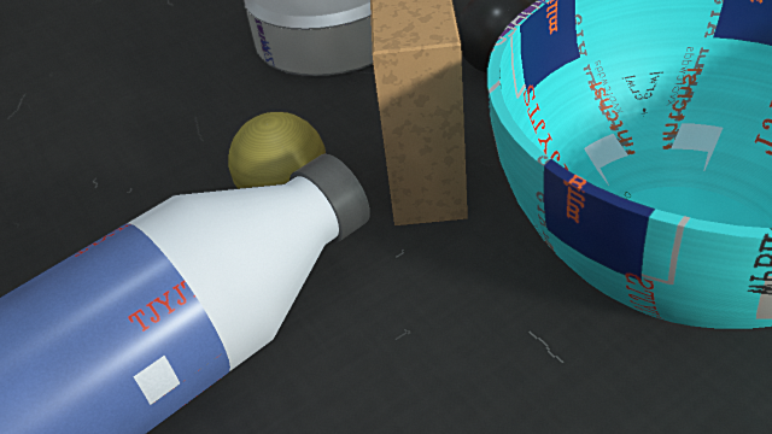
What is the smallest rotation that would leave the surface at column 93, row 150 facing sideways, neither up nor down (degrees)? 90°
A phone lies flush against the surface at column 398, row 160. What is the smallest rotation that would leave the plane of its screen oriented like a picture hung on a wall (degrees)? 0°
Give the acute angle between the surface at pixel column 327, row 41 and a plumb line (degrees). 0°
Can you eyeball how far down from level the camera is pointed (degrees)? 43°
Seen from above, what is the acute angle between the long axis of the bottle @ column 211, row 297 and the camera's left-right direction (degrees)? 42°
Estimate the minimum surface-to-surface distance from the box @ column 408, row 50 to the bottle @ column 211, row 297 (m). 0.018 m
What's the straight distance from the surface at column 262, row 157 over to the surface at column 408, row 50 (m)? 0.076 m
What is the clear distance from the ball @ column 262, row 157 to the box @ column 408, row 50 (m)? 0.025 m
